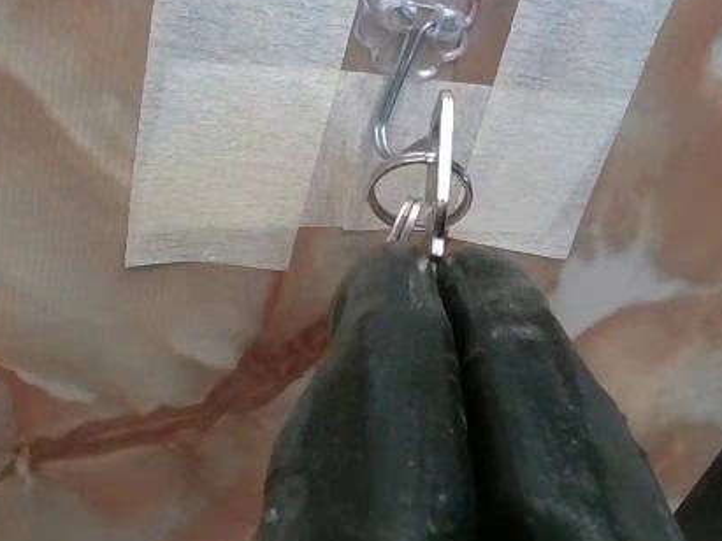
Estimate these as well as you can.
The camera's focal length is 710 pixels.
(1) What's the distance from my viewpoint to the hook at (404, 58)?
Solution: 0.143 m
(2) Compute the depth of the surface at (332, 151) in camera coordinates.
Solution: 0.151 m
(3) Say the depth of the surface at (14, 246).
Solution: 0.143 m
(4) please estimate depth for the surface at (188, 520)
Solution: 0.213 m
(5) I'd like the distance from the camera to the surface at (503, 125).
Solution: 0.159 m
